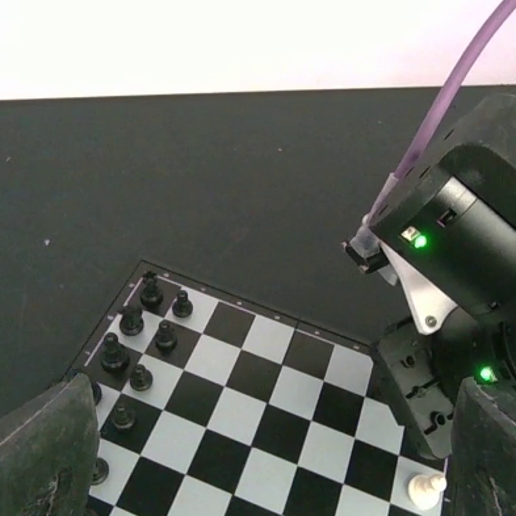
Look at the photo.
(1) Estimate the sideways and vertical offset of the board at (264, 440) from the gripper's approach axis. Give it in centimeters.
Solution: left: 1.0 cm / down: 20.0 cm
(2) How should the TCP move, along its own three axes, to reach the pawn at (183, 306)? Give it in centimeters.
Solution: left: 7.3 cm / down: 14.6 cm / forward: 25.5 cm
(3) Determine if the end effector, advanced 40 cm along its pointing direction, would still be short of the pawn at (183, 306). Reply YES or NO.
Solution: NO
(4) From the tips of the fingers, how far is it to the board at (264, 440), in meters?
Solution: 0.267 m
